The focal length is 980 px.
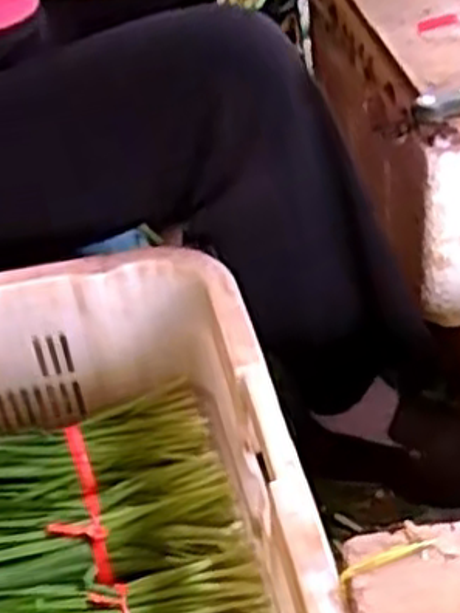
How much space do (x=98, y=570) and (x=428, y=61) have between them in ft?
1.796

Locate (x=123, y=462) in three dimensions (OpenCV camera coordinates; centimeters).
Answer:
(-8.7, 12.7, 79.5)

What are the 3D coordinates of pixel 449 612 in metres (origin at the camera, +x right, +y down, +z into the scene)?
(0.113, 0.158, 0.487)

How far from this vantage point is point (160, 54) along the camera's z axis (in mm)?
809

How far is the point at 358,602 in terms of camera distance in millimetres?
501

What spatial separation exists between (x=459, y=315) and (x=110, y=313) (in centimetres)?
37.0

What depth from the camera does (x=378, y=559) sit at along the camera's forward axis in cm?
52.3

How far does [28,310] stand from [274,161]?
235mm

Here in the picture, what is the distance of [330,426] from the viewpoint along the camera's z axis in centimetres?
100.3

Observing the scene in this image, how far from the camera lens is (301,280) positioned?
0.900 metres

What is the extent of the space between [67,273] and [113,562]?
9.28 inches

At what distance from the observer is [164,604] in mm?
678

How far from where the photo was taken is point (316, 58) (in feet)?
3.765

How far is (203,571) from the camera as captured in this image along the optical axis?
69.7 centimetres

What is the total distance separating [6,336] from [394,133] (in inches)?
15.50

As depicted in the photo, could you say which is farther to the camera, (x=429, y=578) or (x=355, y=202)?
(x=355, y=202)

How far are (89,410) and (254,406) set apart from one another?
0.856 feet

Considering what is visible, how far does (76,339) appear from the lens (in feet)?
2.747

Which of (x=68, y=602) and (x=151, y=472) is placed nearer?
(x=68, y=602)

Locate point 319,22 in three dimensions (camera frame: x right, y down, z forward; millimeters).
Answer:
(104, -322, 1144)

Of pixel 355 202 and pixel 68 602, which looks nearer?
pixel 68 602

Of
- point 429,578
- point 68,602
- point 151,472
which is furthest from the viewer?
point 151,472

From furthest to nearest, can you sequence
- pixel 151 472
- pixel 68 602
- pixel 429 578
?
pixel 151 472 > pixel 68 602 > pixel 429 578
